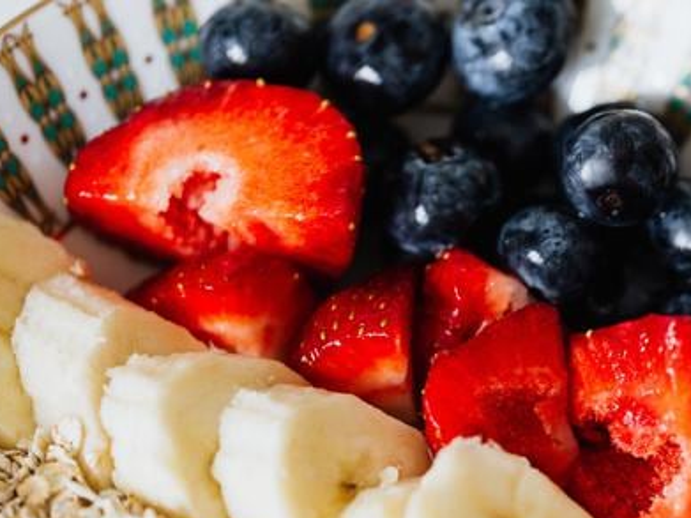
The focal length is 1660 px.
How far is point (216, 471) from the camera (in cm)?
19.6
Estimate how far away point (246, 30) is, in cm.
22.6
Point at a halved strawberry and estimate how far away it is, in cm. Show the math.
Pixel: (225, 177)
Opposite edges: (69, 174), (359, 177)
Size in the image = √((359 − 69)² + (177 − 174)²) = 290 px
True size ≈ 3.9 cm
Depth = focal length × true size ÷ size in the image = 1660 × 3.9 ÷ 290 = 22.3 cm
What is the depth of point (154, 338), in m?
0.21
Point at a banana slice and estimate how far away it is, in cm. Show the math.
Pixel: (83, 356)
Opposite edges: (92, 285), (92, 485)
Size in the image = 485 − 285 = 200 px
True size ≈ 2.5 cm
Depth = focal length × true size ÷ size in the image = 1660 × 2.5 ÷ 200 = 20.8 cm
